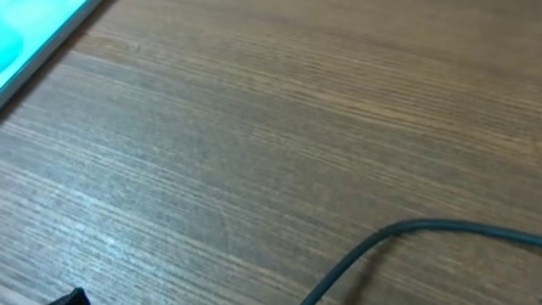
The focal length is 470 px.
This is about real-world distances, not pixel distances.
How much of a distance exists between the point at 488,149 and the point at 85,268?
6.95 inches

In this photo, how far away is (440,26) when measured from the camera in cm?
24.8

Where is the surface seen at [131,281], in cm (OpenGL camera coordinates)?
(-5.4, -5.0, -18.7)

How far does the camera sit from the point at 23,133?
0.243m

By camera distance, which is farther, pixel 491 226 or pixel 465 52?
pixel 465 52

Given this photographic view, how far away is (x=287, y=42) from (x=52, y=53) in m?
0.135

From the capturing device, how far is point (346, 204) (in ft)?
0.631

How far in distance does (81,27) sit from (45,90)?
0.052 m

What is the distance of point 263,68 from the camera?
0.248 m

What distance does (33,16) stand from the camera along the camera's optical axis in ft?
0.952

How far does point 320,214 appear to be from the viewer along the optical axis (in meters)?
0.192

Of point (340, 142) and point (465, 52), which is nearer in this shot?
point (340, 142)

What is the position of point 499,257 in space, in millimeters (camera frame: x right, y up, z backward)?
(87, -40, -169)

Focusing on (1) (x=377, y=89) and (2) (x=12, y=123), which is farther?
(2) (x=12, y=123)

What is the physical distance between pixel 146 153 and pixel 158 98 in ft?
0.116

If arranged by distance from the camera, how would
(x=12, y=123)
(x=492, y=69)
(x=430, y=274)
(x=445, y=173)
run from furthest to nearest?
1. (x=12, y=123)
2. (x=492, y=69)
3. (x=445, y=173)
4. (x=430, y=274)

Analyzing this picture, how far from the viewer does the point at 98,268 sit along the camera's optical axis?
193mm

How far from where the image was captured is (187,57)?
260 mm

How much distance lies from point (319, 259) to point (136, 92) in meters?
0.134

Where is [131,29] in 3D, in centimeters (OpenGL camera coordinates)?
(-8.1, 7.3, -28.3)

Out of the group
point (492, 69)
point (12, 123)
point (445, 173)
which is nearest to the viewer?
point (445, 173)

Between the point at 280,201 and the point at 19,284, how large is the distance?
10.9 centimetres

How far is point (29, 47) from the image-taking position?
10.70 inches
